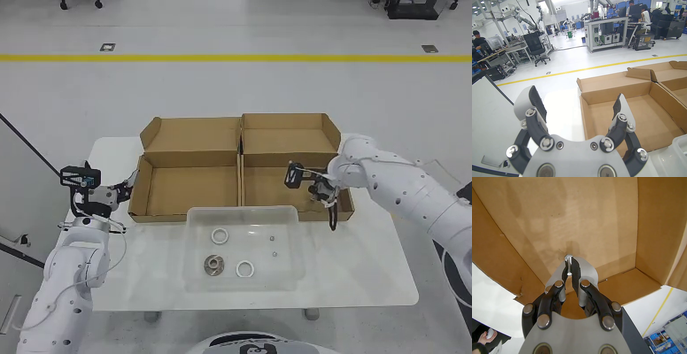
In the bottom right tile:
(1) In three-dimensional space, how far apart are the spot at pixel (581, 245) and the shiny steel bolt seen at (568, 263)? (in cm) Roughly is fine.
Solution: roughly 4 centimeters
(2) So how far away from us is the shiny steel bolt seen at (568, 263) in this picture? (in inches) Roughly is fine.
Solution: 5 inches, roughly.
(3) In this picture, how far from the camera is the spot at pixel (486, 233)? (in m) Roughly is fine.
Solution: That's 0.09 meters.
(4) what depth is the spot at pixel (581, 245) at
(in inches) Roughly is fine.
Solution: It's about 6 inches away.
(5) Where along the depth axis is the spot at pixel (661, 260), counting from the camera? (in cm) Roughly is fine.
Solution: Approximately 13 centimeters.
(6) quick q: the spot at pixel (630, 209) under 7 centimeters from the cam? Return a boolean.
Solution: False
